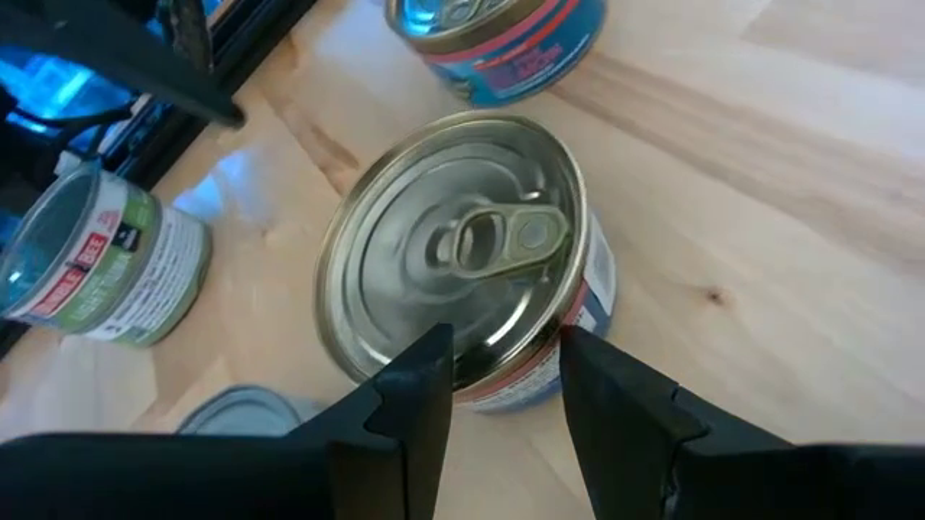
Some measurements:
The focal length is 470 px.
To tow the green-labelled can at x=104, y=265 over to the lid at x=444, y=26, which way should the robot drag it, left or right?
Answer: right
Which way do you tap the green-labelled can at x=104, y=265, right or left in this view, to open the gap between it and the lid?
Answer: left
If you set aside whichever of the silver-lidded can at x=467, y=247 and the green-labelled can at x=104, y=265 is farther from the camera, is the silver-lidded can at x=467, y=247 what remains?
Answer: yes
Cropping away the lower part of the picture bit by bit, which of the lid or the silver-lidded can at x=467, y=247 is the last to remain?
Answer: the lid
